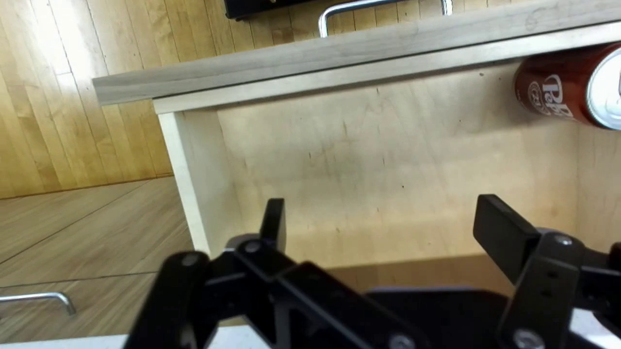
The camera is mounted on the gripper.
The distance from the camera to the point at (156, 134) exceeds that to the point at (490, 183) by 0.81 m.
Measured from the camera, the point at (220, 47) is 1.08 m away.
The estimated depth of the point at (440, 283) from the camera is 0.38 m.
